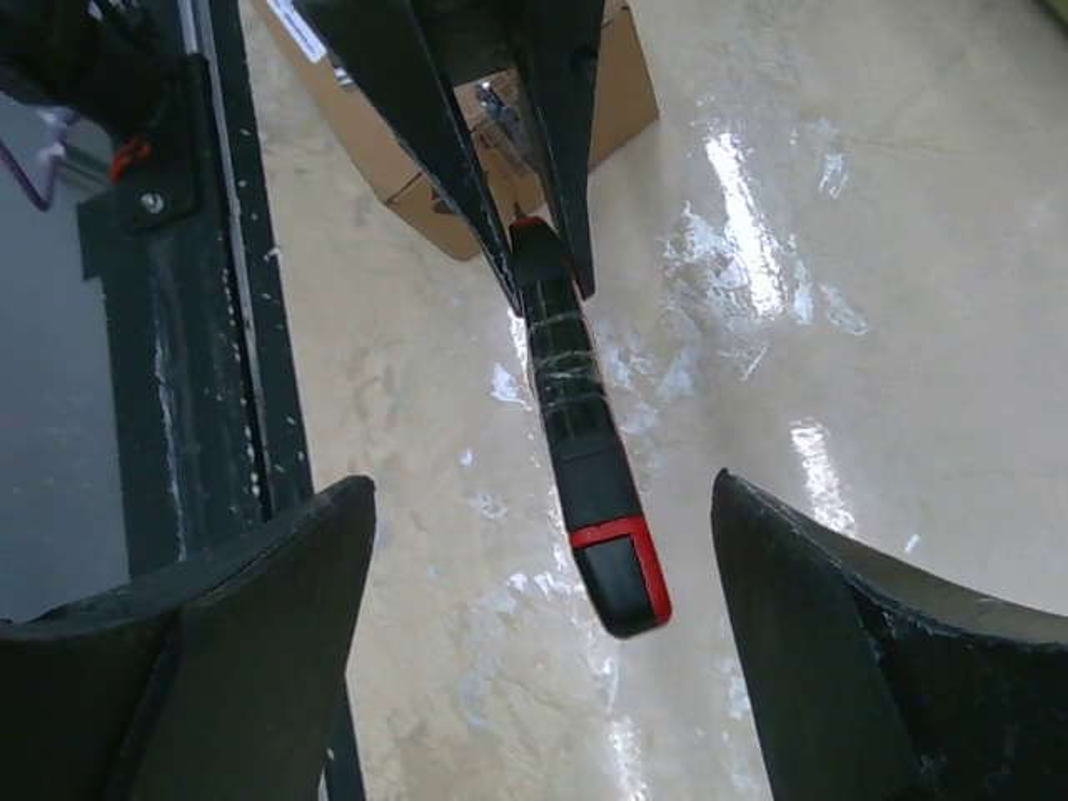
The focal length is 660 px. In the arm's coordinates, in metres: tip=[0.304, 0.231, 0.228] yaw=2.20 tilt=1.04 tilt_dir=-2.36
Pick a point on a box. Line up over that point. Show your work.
Box: pixel (624, 109)
Spot straight below the gripper: (551, 490)
Gap right in the picture ≈ -0.003 m
Gap up in the picture ≈ 0.207 m
Picture right, in the arm's axes = (cos(yaw), sin(yaw)) = (cos(2.20), sin(2.20)) = (-0.589, 0.808)
Picture up, in the arm's axes = (-sin(yaw), cos(yaw)) = (-0.808, -0.589)
Move = gap right · picture right + gap up · picture up = -0.003 · (-0.589, 0.808) + 0.207 · (-0.808, -0.589) = (-0.165, -0.124) m
New position = tip + move = (0.304, 0.231) + (-0.165, -0.124) = (0.139, 0.107) m
Distance to move = √((-0.165)² + (-0.124)²) = 0.206 m
Lined up before the move (within 0.02 m)? 0.206 ≥ 0.02, so no
